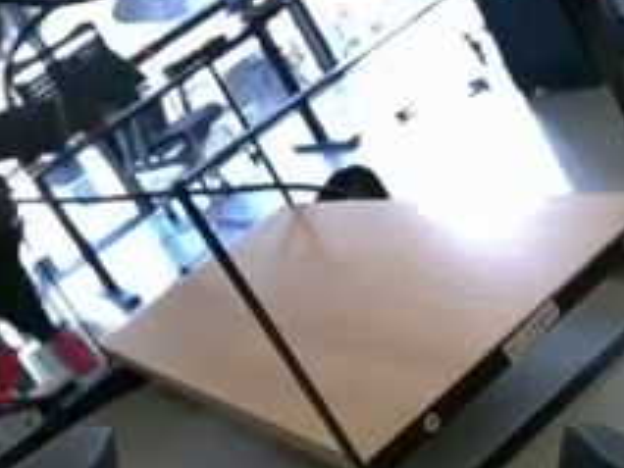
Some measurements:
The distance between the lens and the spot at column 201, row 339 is 555 mm.
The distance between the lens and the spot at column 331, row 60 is 3070 mm.
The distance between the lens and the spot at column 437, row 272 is 466 mm.
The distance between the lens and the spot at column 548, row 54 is 3033 mm.
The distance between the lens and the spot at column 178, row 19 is 2944 mm.
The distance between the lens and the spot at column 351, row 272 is 527 mm.
